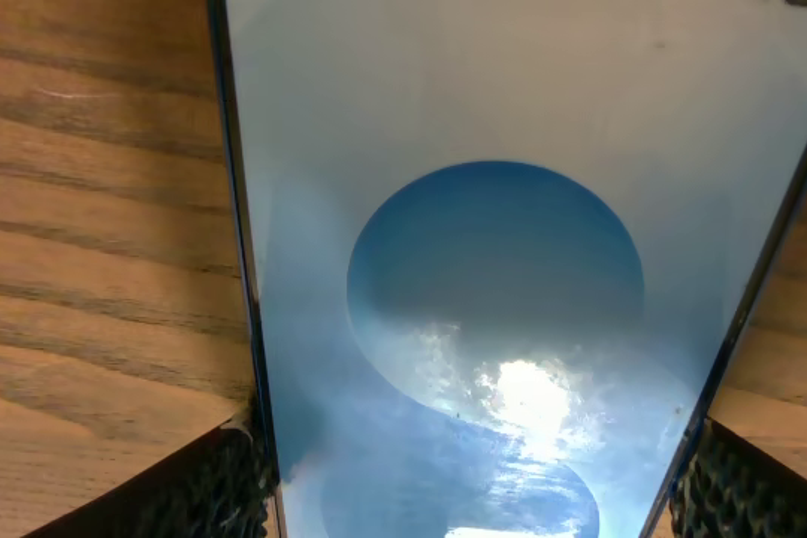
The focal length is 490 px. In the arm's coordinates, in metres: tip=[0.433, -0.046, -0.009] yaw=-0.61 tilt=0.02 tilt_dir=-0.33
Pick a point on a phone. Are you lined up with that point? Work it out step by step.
Phone: pixel (522, 165)
Where the gripper would land: (472, 441)
Error right in the picture ≈ 0.008 m
Error up in the picture ≈ 0.055 m
Picture right, in the arm's axes = (cos(yaw), sin(yaw)) = (cos(-0.61), sin(-0.61)) = (0.820, -0.573)
Picture up, in the arm's axes = (-sin(yaw), cos(yaw)) = (0.573, 0.820)
Move = error right × picture right + error up × picture up = 0.008 × (0.820, -0.573) + 0.055 × (0.573, 0.820) = (0.038, 0.041) m
Goal = tip + move = (0.433, -0.046) + (0.038, 0.041) = (0.471, -0.005) m
Length of the move = √(0.038² + 0.041²) = 0.056 m
Lined up (within 0.02 m)? 0.056 ≥ 0.02, so no
